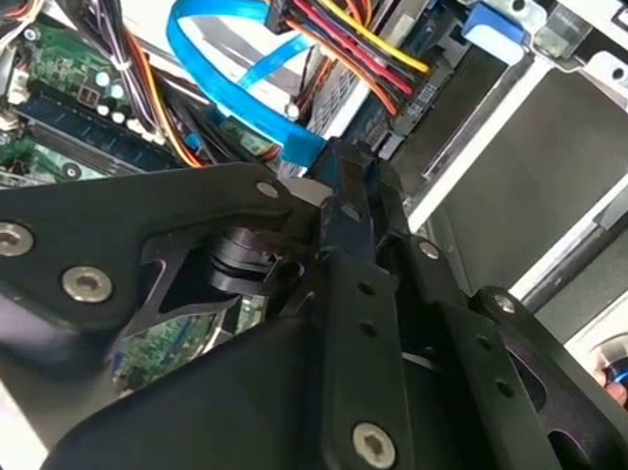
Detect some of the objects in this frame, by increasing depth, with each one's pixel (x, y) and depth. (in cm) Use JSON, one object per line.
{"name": "metal drive bay bracket", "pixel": [466, 144], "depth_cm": 16.9}
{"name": "black cable bundle", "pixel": [221, 148], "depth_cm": 26.3}
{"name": "green circuit board", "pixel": [252, 143], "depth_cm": 28.5}
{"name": "black RAM module", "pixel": [52, 117], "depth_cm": 29.5}
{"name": "green circuit board", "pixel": [59, 59], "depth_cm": 29.9}
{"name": "green circuit board", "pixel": [147, 356], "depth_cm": 42.4}

